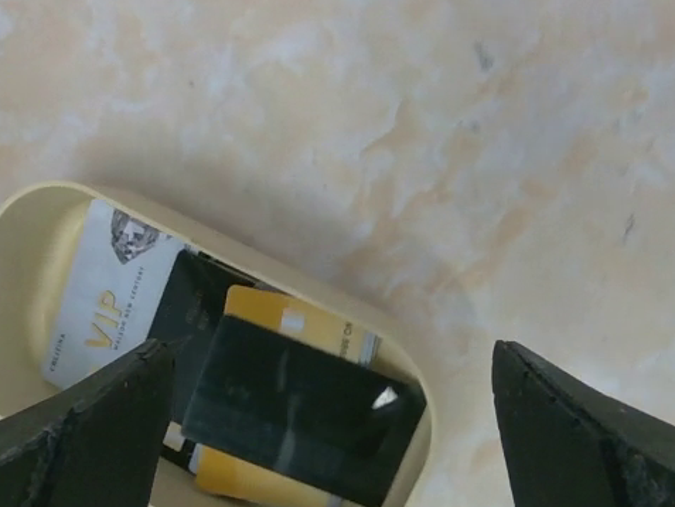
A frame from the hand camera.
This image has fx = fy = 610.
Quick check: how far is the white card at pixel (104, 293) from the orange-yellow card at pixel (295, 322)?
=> About 0.09 m.
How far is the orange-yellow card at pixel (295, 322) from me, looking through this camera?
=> About 0.23 m.
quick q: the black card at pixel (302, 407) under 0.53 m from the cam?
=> Yes.
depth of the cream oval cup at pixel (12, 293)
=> About 0.26 m.
